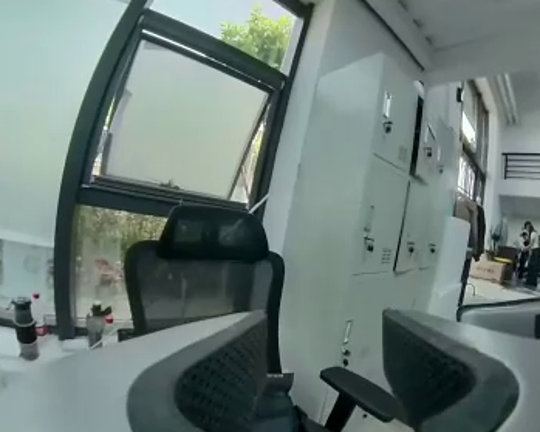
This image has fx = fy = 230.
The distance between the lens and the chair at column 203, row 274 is 74.3 centimeters.
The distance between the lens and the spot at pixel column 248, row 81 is 127.2 centimeters.
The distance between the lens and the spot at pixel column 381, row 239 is 83.4 centimeters.
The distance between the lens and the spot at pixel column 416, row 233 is 96.9 centimeters.
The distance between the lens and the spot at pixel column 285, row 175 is 119.1 centimeters.
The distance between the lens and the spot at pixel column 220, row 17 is 111.7 centimeters.
